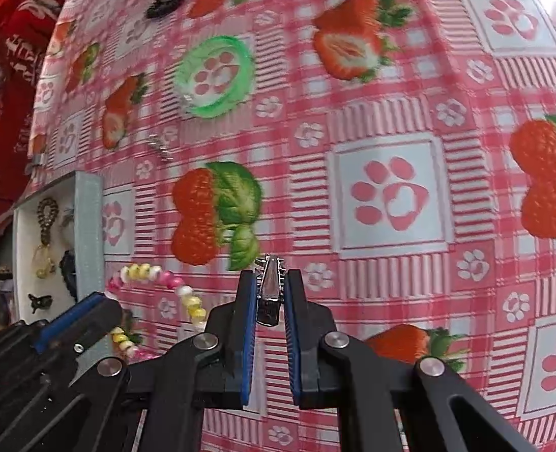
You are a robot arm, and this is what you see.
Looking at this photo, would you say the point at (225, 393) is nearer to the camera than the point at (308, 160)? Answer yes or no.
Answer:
yes
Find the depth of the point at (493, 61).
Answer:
15.4 centimetres
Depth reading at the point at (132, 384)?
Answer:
6.5 centimetres
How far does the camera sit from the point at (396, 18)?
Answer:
18.3 centimetres
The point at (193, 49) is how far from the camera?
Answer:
24.1 centimetres
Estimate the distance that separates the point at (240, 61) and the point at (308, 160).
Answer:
11.1 centimetres
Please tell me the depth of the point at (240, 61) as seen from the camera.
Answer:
23.6 centimetres
